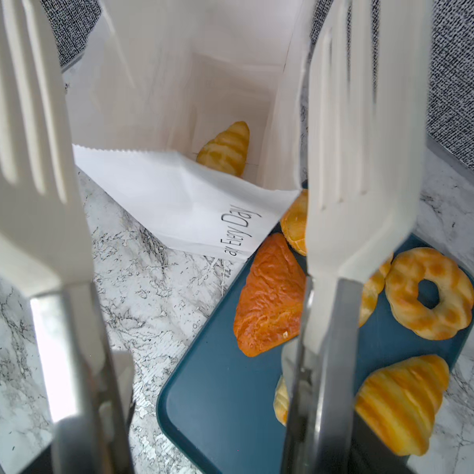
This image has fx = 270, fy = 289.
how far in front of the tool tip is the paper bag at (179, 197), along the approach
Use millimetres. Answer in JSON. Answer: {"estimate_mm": 83}
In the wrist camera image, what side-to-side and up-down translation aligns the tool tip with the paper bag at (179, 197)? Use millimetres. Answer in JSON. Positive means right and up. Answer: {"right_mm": -21, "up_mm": 33}
